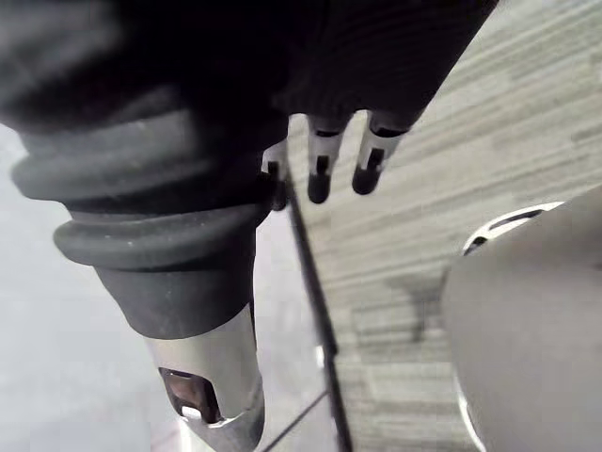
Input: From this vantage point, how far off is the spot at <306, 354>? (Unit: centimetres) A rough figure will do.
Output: 61
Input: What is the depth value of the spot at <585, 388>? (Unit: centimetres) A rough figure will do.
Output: 13
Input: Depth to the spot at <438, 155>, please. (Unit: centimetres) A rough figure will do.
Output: 55
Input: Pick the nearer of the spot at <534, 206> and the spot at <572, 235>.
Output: spot at <572, 235>
